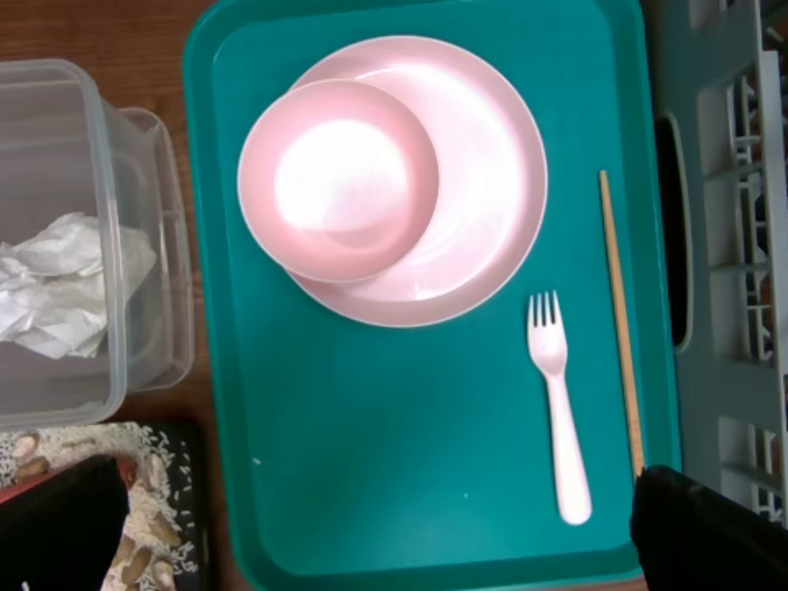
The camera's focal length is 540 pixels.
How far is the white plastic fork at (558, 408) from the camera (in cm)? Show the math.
Actual size: about 15.8 cm
Opposite edges: (539, 293), (577, 523)
Size in pixels = sqrt((577 - 539)^2 + (523 - 293)^2) = 233 px
Depth = focal length * actual size / size in pixels = 540 * 15.8 / 233 = 36.6 cm
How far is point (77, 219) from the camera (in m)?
0.330
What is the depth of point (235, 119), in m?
0.364
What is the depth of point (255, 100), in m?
0.363
